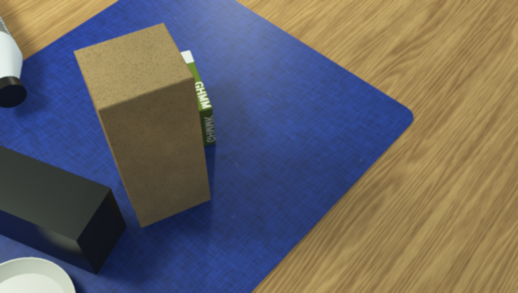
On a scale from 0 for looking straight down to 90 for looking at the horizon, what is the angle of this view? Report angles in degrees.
About 35°.
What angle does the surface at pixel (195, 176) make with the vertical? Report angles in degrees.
About 0°.
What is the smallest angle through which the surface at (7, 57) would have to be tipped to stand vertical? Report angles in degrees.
About 43°.
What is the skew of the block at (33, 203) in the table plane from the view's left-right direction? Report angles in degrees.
About 23°.
